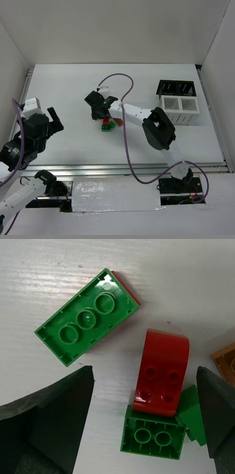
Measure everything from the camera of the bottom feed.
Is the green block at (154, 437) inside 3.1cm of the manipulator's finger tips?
no
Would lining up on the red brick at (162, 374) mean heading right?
yes
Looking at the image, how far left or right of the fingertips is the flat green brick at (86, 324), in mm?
left: 39mm
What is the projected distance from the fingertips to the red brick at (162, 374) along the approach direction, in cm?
approx. 0.8cm
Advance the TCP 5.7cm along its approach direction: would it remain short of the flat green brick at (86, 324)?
no
